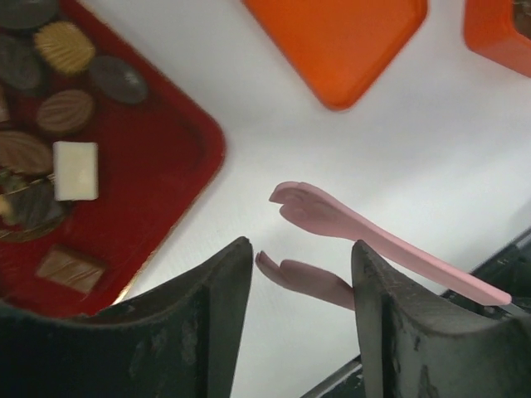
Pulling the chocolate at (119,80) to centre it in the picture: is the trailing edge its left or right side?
left
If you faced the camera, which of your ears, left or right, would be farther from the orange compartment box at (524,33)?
right
